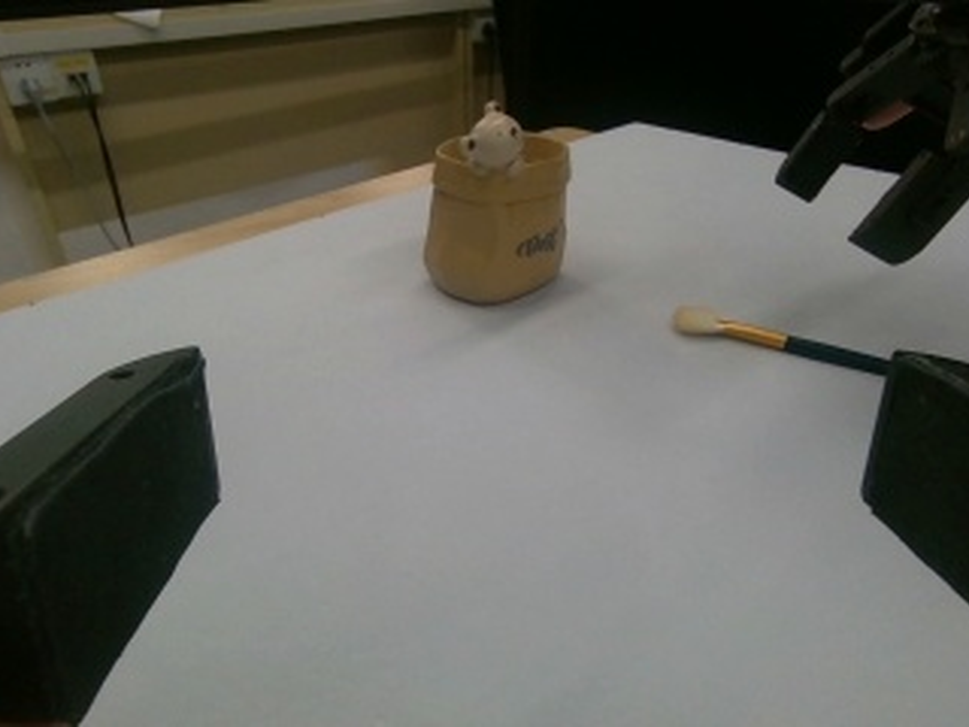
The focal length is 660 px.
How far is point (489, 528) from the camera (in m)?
0.236
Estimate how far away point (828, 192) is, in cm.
51.0
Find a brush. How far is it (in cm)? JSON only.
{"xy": [770, 337], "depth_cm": 32.9}
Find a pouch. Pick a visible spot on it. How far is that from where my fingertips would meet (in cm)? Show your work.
Where the fingertips would meet: pixel (528, 375), depth ≈ 11.2 cm
Pouch: pixel (495, 228), depth ≈ 35.0 cm
Forward = object depth - fingertip depth = 35.0 - 11.2 = 23.8 cm
Right of the fingertips ≈ 0.3 cm
Down from the fingertips ≈ -7.4 cm
Distance = sqrt(forward^2 + right^2 + down^2) = sqrt(23.8^2 + 0.3^2 + (-7.4)^2) = 24.9 cm
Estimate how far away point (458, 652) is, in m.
0.196
